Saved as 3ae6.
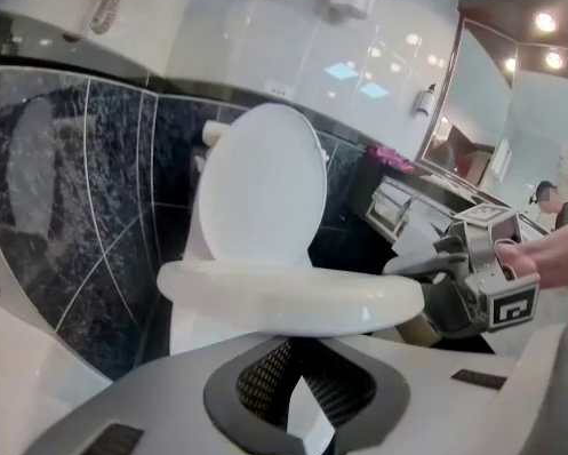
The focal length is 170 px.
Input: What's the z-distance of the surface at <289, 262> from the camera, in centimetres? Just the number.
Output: 55
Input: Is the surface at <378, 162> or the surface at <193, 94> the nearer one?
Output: surface at <193, 94>
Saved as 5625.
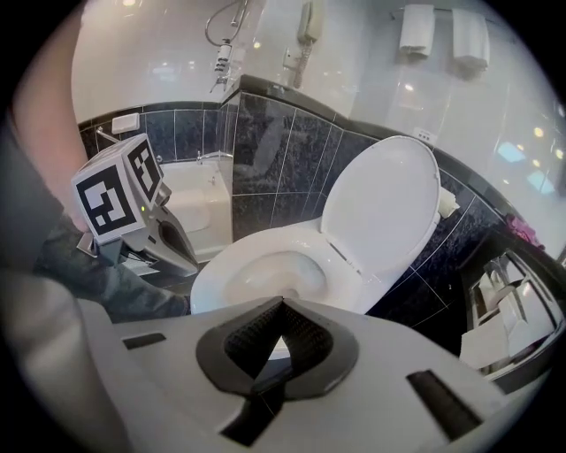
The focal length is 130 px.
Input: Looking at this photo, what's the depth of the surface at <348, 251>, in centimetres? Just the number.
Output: 44
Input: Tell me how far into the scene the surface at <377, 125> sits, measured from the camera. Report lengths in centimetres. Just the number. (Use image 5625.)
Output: 46
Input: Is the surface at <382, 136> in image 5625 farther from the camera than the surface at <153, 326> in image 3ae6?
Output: No.
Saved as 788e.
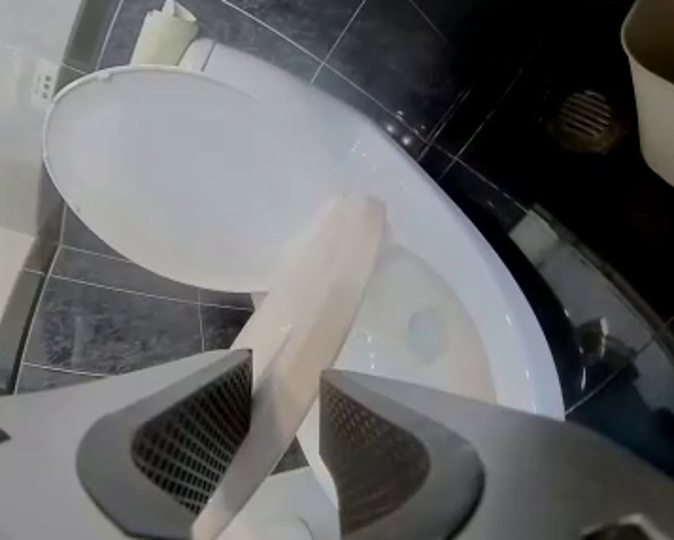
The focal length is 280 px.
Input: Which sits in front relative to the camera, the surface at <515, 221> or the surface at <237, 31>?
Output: surface at <237, 31>
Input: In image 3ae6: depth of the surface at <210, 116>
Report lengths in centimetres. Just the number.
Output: 53
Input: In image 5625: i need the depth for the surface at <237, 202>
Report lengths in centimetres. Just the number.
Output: 61
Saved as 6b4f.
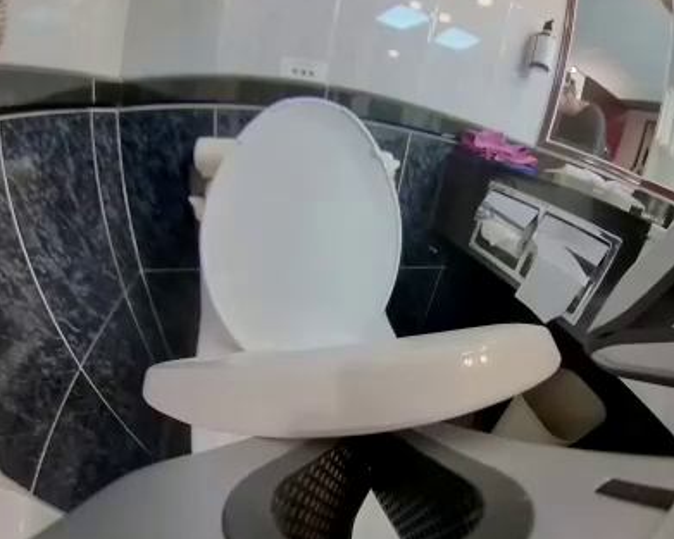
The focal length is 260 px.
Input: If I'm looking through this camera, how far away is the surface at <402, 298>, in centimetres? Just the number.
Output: 89
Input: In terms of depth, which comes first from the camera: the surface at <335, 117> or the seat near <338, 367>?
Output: seat near <338, 367>
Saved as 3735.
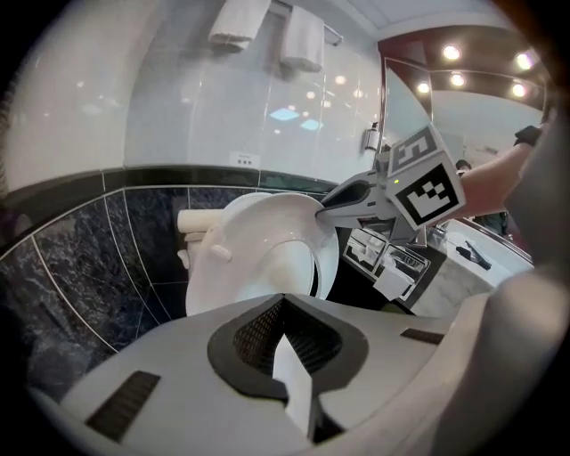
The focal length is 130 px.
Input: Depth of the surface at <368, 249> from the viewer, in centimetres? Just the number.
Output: 46
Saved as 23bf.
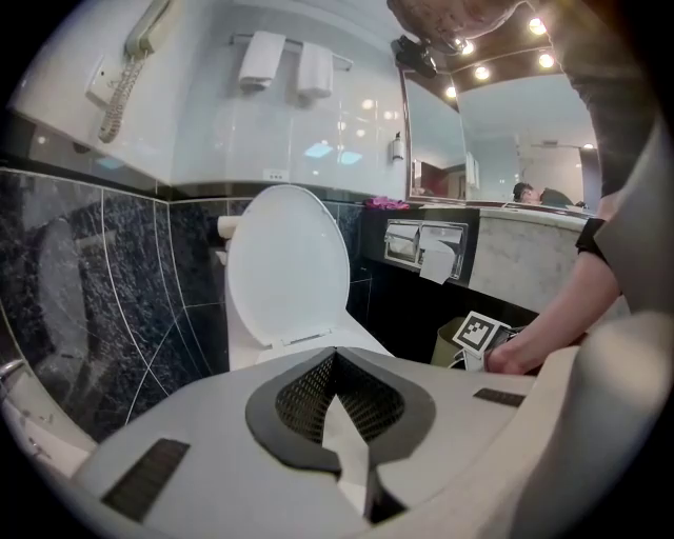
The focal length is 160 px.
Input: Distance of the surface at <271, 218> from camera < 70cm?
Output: Yes.
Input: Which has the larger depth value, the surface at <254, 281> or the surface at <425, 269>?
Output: surface at <425, 269>
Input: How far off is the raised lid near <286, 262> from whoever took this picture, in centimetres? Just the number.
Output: 44
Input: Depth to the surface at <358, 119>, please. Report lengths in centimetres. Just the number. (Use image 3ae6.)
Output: 62
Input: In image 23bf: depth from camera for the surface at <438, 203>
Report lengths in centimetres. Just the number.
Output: 84
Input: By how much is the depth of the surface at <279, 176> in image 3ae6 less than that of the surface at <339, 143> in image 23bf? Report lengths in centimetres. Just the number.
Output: 16
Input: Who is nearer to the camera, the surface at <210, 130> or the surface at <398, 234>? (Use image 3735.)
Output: surface at <398, 234>
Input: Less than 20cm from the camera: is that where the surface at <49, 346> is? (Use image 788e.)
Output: No.
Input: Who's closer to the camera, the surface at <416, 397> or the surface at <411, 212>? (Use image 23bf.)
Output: surface at <416, 397>
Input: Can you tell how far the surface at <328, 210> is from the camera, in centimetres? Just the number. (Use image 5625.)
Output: 51
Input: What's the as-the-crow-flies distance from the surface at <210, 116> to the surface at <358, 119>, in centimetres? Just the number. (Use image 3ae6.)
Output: 57
